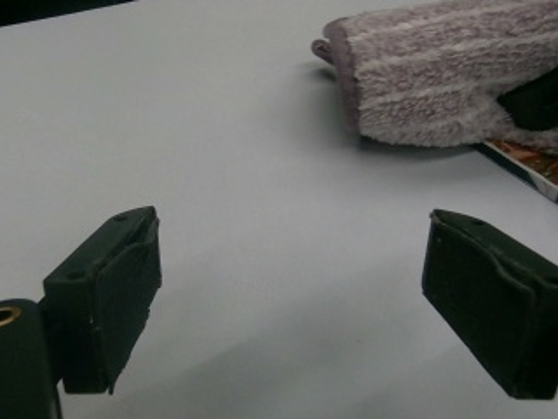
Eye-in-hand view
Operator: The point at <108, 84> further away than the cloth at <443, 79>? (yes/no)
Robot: yes
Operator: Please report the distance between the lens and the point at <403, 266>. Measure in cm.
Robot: 14.4 cm
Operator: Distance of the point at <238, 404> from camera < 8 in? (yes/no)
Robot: yes
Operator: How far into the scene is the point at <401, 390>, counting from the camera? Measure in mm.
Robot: 114 mm
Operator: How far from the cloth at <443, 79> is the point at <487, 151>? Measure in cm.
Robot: 4.6 cm
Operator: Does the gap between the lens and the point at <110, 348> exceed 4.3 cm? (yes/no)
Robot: yes
